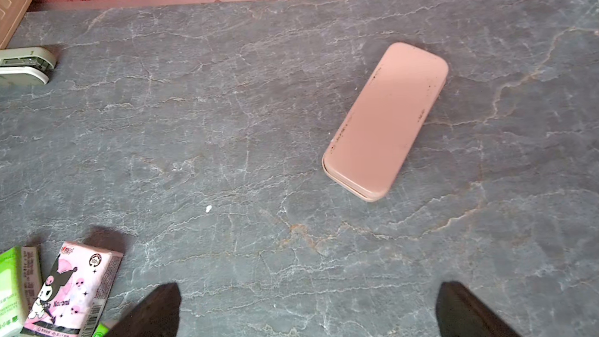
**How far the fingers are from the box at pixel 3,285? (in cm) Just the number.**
34.2

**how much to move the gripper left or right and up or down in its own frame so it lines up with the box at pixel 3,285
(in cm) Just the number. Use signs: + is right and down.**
(-28.3, 15.1)

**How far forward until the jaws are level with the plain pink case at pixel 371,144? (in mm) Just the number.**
187

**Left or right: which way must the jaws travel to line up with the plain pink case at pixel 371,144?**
right

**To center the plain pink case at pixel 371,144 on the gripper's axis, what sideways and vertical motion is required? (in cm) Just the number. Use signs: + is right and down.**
(6.3, 4.5)

